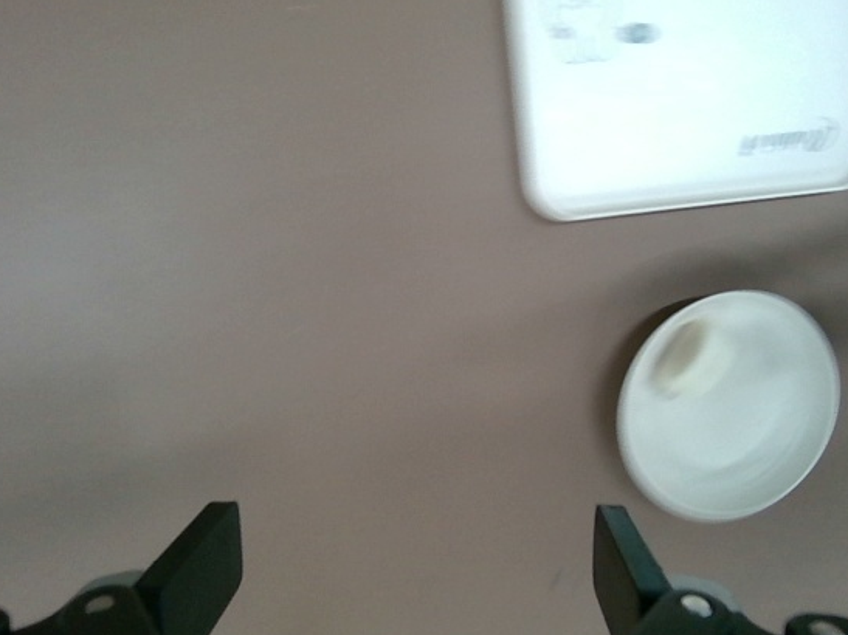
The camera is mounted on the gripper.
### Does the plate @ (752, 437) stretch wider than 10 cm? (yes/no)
Yes.

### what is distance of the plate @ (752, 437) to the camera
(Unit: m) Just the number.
0.539

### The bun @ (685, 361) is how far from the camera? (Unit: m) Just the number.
0.520

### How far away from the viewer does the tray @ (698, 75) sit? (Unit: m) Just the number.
0.487

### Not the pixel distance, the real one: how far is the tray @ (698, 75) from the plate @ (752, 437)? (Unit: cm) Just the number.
31.9

